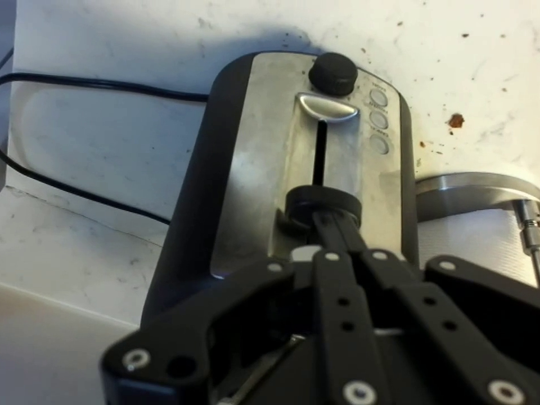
* **the black dial at (333, 73) range from camera (centimetres):** 23.5
* **camera range to the black lever at (323, 203) (centimetres):** 17.7
* **the spot at pixel (464, 346) depth estimate (centimetres):** 8.2
* **the spot at pixel (484, 235) depth (from camera) (centimetres):** 34.7
* **the spot at pixel (406, 259) depth (centimetres):** 20.1
* **the spot at pixel (133, 162) depth (from camera) (centimetres):** 39.7
